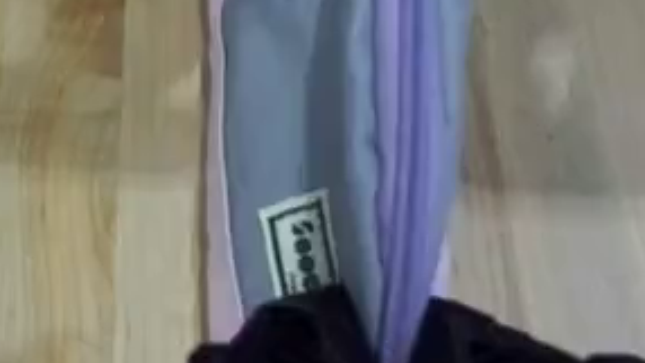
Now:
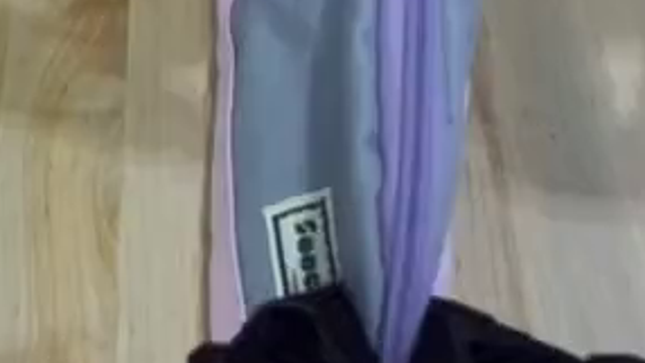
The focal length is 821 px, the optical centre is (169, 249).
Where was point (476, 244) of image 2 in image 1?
[473, 245]
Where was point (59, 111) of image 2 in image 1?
[56, 112]
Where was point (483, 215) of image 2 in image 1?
[480, 216]
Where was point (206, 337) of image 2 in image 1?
[204, 338]
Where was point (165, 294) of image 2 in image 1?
[162, 295]
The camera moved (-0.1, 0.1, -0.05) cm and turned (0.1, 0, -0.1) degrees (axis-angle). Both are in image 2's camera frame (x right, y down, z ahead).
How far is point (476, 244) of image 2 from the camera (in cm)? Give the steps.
In image 1: (473, 245)
Lens distortion: small
Without the rotation = (473, 245) rotated by (-0.1, 0, 0.1) degrees = (473, 247)
Parallax in x = 473 - 476 = -3 px, too small to triangulate
Estimated depth ~ 28.2 cm
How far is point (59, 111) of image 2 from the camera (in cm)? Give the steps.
In image 1: (56, 112)
Lens distortion: small
Without the rotation = (56, 112) rotated by (-0.1, 0, 0.1) degrees = (56, 113)
Parallax in x = 56 - 59 = -3 px, too small to triangulate
Estimated depth ~ 30.0 cm
